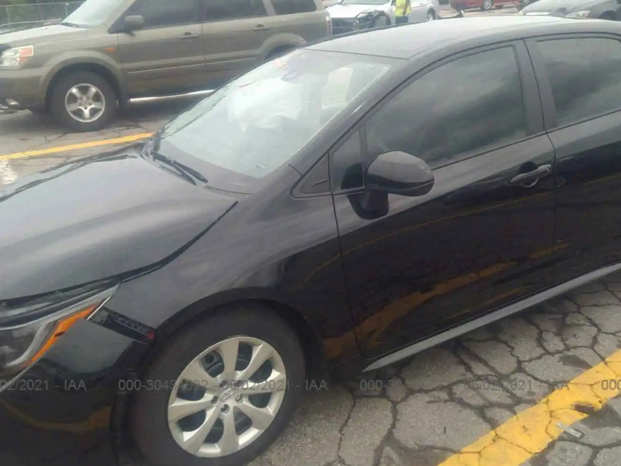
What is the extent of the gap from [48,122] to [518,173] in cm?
757

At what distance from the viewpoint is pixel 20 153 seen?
297 inches

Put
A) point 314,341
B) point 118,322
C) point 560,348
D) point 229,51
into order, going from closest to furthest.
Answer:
point 118,322 → point 314,341 → point 560,348 → point 229,51

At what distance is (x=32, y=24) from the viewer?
10.4m

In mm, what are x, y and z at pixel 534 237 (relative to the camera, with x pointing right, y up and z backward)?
(1054, -20, -3153)

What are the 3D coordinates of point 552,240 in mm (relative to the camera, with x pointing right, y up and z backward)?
(1162, -37, -3219)

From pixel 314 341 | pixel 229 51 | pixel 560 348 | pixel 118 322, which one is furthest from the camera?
pixel 229 51

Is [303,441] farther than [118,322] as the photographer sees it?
Yes

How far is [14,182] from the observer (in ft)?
11.3

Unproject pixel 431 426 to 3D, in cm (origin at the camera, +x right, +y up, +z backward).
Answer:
(51, -82, -288)

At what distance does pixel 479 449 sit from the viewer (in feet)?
8.95

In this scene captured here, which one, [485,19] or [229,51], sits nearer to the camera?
[485,19]

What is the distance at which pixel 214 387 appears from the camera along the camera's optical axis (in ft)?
8.32

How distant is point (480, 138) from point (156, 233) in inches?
58.4

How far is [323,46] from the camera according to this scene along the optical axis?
11.7 ft

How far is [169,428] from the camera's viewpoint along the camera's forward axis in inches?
97.5

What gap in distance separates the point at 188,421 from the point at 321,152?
114cm

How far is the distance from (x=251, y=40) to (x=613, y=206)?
22.1 ft

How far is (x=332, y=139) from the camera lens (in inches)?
108

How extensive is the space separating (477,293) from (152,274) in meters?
1.48

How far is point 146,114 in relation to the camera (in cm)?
955

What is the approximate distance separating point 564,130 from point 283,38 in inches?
267
